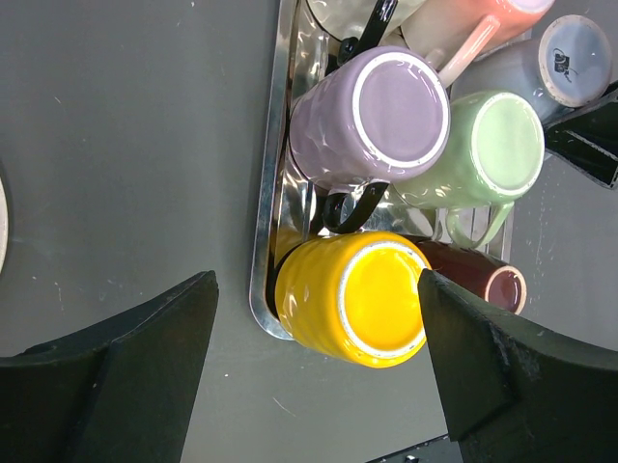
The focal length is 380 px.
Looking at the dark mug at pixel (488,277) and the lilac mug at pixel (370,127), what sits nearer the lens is the lilac mug.
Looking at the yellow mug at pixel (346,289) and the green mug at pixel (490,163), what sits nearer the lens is the yellow mug.
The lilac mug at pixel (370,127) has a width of 11 centimetres.
